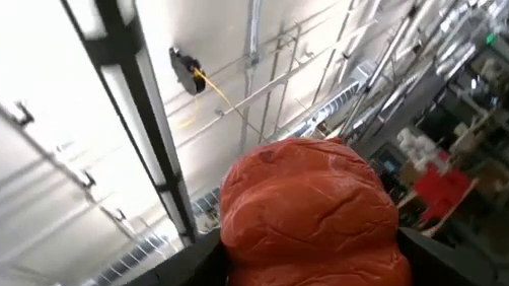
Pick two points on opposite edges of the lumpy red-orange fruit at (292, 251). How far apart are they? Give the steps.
Real span ≈ 4.9 cm
Edges: (225, 251), (400, 251)
Span in the image = 400 - 225 = 175 px
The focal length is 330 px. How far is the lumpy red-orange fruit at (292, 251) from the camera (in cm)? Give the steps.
Distance from the camera = focal length × real span / span in the image = 330 × 4.9 / 175 = 9.2 cm
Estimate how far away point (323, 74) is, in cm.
462.2
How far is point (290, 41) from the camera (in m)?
3.507
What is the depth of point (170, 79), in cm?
270.0
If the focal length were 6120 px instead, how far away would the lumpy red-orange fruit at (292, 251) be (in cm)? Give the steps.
Distance from the camera = focal length × real span / span in the image = 6120 × 4.9 / 175 = 171.4 cm
